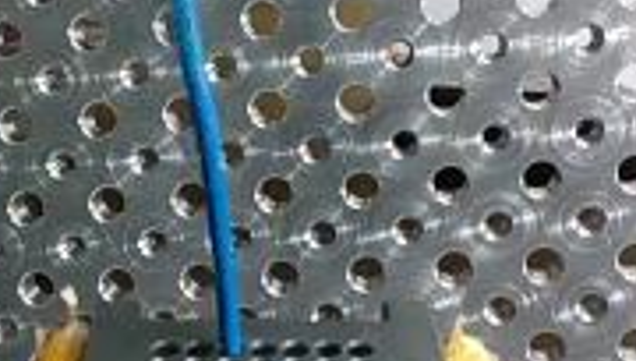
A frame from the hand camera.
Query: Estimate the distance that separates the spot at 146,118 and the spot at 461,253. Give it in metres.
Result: 0.079m
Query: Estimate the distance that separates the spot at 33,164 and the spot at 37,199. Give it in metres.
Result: 0.010m
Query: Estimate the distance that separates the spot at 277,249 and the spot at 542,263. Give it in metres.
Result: 0.061m
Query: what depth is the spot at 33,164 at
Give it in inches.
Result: 9.8in
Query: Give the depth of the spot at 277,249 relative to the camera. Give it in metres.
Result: 0.248m
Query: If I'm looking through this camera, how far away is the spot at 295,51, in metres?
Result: 0.239m
